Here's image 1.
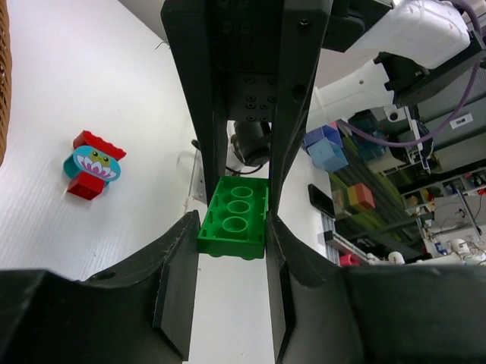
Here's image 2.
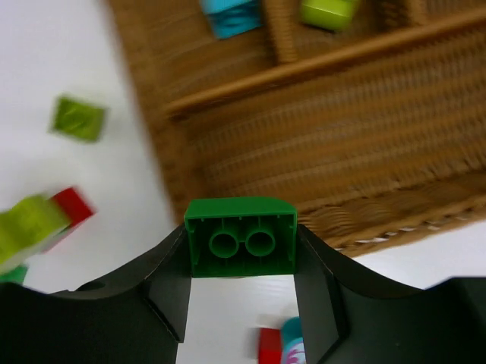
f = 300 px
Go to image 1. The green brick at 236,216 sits 15.8 cm from the camera.
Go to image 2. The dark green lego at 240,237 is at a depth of 12.5 cm.
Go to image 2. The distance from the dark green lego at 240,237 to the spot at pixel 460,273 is 24.3 cm.
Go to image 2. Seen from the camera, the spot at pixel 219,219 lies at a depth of 12.8 cm.
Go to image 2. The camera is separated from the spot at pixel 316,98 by 24.0 cm.
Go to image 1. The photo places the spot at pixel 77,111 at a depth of 42.7 cm.
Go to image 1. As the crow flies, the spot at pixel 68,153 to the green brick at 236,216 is 33.6 cm.
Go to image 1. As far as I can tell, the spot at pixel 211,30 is 15.6 cm from the camera.
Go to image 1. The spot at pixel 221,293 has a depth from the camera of 50.1 cm.
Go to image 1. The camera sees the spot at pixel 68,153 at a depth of 39.4 cm.
